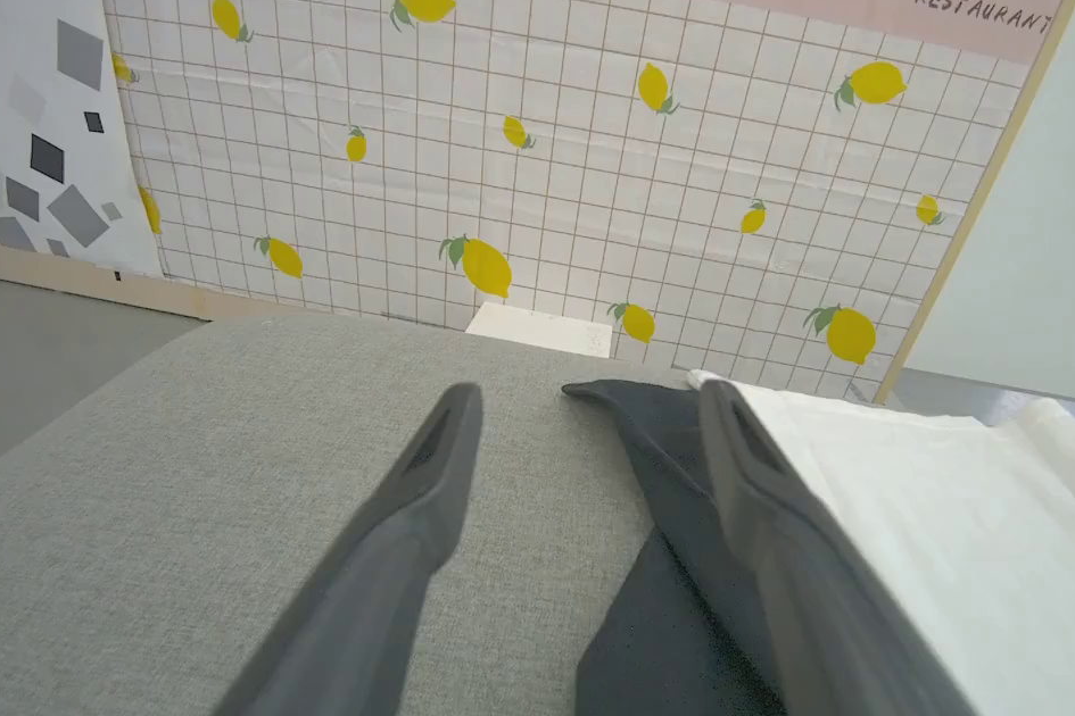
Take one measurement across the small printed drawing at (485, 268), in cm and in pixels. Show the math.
Real size ≈ 12.1 cm
Edges: (454, 238), (508, 290)
Size in the image = √((508 - 454)² + (290 - 238)²) = 75 px
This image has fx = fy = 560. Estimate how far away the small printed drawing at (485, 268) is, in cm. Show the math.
Depth = focal length · real size / size in the image = 560 · 12.1 / 75 = 90.3 cm
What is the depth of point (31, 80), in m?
0.842
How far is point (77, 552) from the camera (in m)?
0.216
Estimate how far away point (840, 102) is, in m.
0.745
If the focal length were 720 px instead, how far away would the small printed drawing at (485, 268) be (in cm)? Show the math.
Depth = focal length · real size / size in the image = 720 · 12.1 / 75 = 116.2 cm
